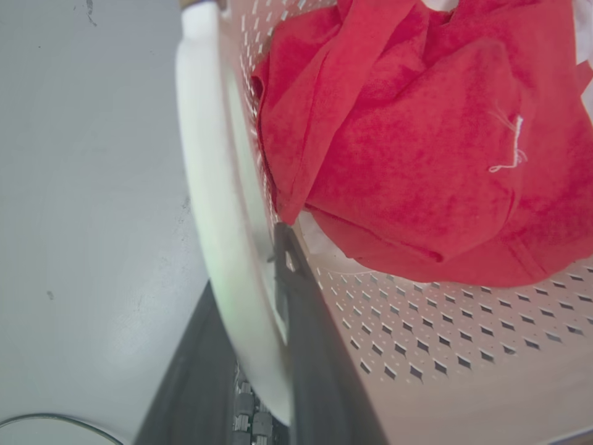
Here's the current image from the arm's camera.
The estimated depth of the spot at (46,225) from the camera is 25 cm.
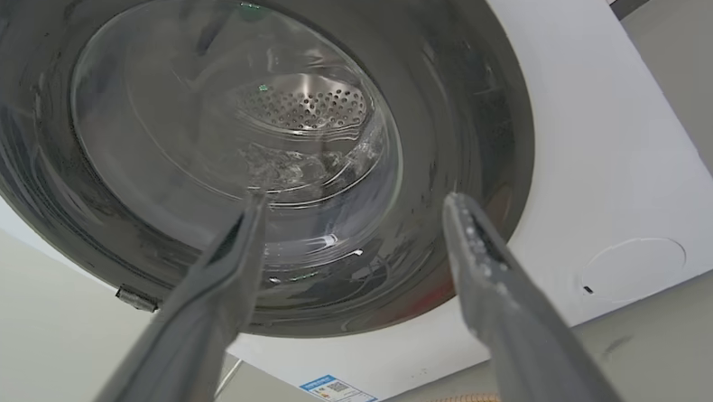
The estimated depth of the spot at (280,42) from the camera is 39 cm.
